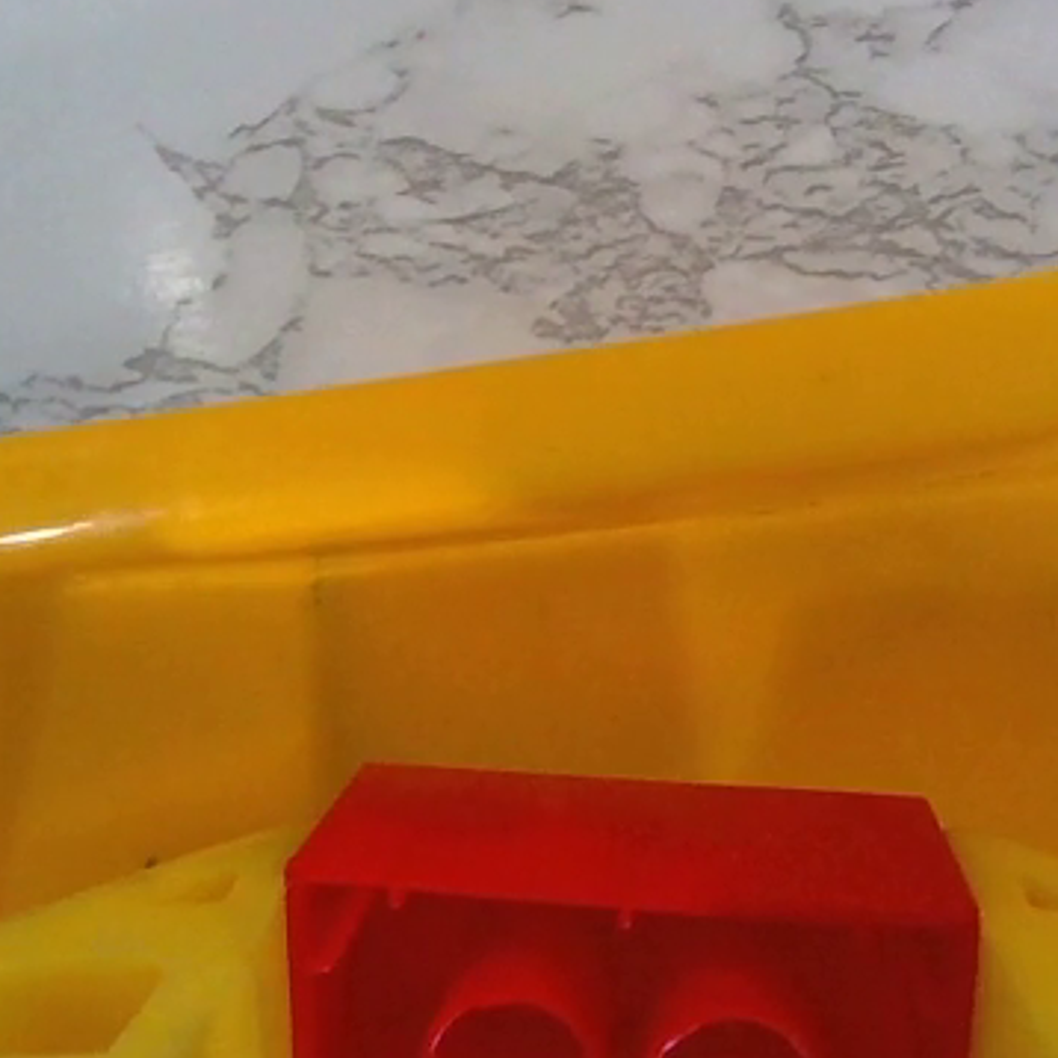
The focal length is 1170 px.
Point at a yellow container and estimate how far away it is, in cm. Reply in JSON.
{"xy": [864, 589], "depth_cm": 13.8}
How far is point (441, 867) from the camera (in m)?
0.07
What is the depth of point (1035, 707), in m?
0.13
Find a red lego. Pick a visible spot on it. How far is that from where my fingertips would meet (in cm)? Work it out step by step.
Where the fingertips would meet: at (624, 901), depth ≈ 9.3 cm
Red lego: at (542, 961), depth ≈ 7.1 cm
Ahead = object depth - fingertip depth = 7.1 - 9.3 = -2.2 cm
Right of the fingertips ≈ -0.5 cm
Down from the fingertips ≈ -0.5 cm
Total distance = √(ahead² + right² + down²) = √((-2.2)² + (-0.5)² + (-0.5)²) = 2.3 cm
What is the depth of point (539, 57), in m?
0.16
